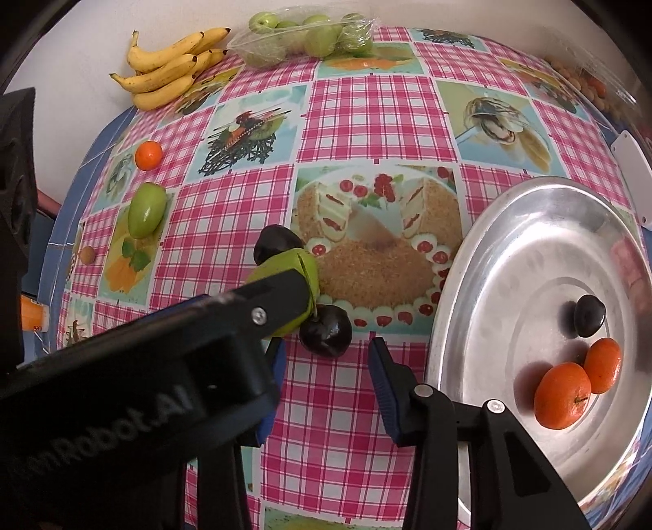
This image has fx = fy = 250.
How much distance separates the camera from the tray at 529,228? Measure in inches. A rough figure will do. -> 5 inches.
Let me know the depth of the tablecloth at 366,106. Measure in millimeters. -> 179 millimeters.
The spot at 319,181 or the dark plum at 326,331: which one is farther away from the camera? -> The spot at 319,181.
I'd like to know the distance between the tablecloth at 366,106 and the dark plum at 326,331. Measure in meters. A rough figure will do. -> 0.19 meters.
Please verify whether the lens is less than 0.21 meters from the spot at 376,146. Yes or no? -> Yes.
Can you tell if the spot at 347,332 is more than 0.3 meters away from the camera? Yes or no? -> No.
